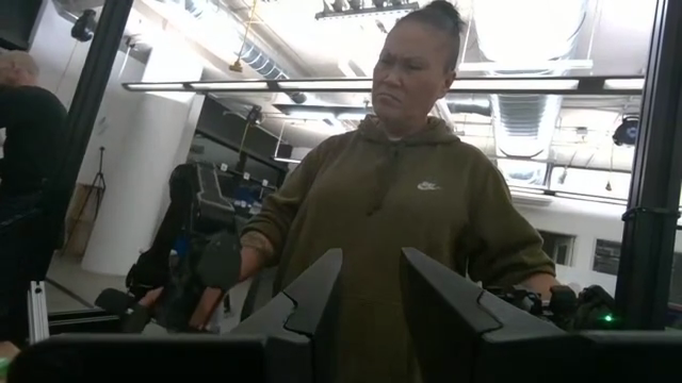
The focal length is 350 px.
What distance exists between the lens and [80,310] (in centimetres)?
76.2

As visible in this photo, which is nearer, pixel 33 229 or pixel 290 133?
pixel 33 229

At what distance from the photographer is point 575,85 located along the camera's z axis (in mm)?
2050

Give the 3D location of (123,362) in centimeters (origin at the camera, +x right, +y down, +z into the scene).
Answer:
(-2.3, 1.7, 3.5)

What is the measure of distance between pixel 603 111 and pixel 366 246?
379.7cm

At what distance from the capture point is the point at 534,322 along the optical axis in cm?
6.1

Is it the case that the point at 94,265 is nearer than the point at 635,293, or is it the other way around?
the point at 635,293

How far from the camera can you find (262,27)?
3290mm

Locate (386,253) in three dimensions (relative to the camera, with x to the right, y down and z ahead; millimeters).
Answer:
(68, 93, 546)

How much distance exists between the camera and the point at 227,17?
3.225 meters

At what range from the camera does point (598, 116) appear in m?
3.355

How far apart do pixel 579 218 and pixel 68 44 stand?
6.287 metres

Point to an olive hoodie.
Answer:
(405, 202)

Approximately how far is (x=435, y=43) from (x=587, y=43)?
7.778 ft

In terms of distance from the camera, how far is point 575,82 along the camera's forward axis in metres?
2.041

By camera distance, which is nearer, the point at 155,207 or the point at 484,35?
the point at 484,35

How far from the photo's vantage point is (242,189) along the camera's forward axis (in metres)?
5.206

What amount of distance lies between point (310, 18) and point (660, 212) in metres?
3.156
